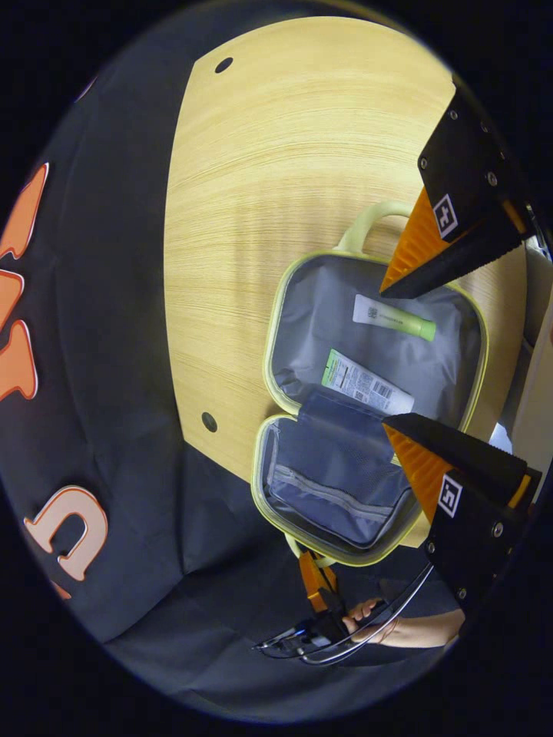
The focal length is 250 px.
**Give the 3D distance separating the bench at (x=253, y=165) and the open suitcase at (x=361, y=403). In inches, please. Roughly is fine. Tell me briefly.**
Around 16 inches.

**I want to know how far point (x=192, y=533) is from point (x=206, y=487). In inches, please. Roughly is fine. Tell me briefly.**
About 6 inches apart.

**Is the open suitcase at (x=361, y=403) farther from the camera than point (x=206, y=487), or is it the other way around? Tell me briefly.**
Probably point (x=206, y=487).

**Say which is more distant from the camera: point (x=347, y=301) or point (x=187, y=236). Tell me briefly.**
Point (x=187, y=236) lies farther out.

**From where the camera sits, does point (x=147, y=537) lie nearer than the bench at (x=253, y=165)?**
no

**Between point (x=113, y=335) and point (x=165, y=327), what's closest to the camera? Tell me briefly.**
Point (x=113, y=335) is closest.

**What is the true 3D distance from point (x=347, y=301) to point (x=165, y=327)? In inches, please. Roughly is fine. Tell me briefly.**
The distance is about 18 inches.

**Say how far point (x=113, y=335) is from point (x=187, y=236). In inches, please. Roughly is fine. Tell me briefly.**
About 10 inches.

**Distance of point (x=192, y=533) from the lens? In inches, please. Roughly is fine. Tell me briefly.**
I'd say 20 inches.

